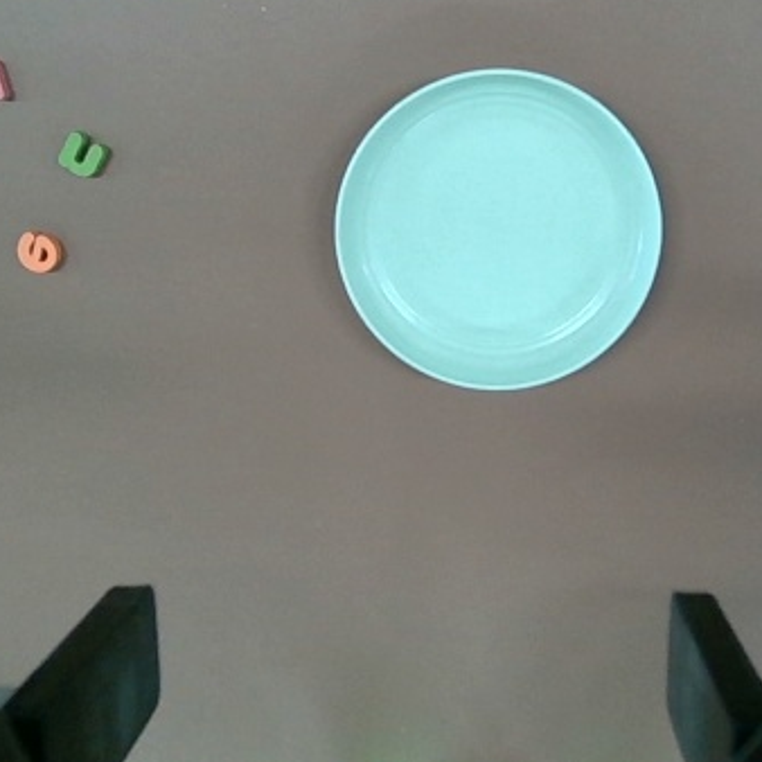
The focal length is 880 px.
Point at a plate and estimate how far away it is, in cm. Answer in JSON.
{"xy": [497, 224], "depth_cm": 55.0}
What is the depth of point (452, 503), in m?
0.606
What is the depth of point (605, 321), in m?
0.552
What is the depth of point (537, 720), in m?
0.651
